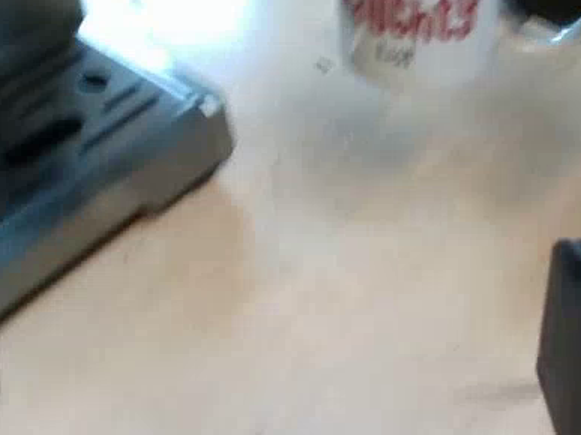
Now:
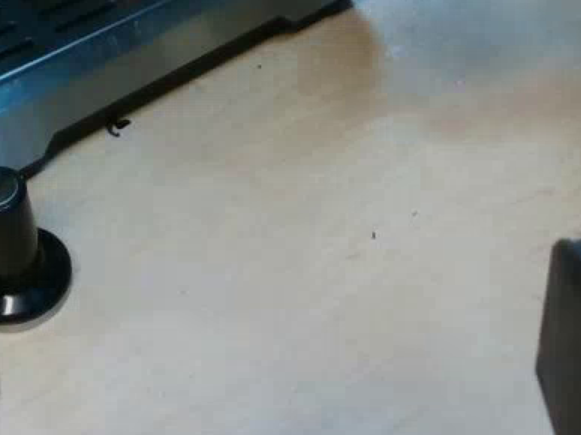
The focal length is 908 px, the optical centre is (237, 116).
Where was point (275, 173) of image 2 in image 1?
[152, 378]
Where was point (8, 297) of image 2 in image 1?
out of view
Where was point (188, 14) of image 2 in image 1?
[45, 225]
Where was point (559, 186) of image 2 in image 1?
[430, 348]
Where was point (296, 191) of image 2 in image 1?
[176, 395]
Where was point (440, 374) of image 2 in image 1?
out of view
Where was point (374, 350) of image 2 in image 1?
out of view
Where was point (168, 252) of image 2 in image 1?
out of view
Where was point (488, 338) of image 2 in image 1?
out of view
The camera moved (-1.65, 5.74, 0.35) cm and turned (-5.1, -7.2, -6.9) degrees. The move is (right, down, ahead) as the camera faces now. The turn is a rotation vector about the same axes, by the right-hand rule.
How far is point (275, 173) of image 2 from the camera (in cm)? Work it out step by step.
Same point in image 1: (152, 378)
Lens distortion: small
Without the rotation = (152, 378) rotated by (5.1, 7.2, 6.9) degrees = (241, 286)
Disparity in y = 286 - 173 = 113 px
Pixels from centre = 286 - 116 = 170 px
Depth = (focal length · move down - pixels from centre · move ahead) / disparity = (908 · 5.74 - 170 · 0.35) / 113 = (5211.92 - 59.5) / 113 = 5152.42 / 113 = 45.6 cm
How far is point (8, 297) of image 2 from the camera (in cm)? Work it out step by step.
Same point in image 1: out of view, so can't triangulate
Estimated depth ≈ 38.9 cm
